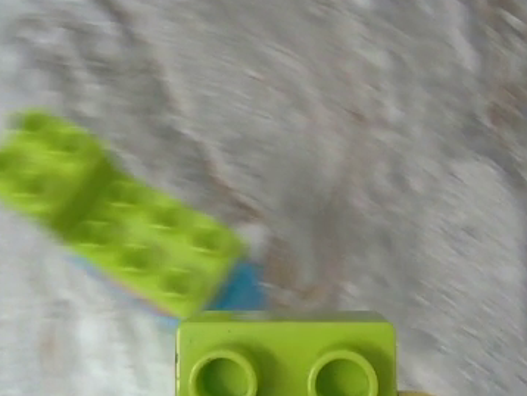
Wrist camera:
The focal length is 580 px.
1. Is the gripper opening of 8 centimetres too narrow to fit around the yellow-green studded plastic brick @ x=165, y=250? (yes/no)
no
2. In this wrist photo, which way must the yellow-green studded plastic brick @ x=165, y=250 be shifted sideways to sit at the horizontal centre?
right
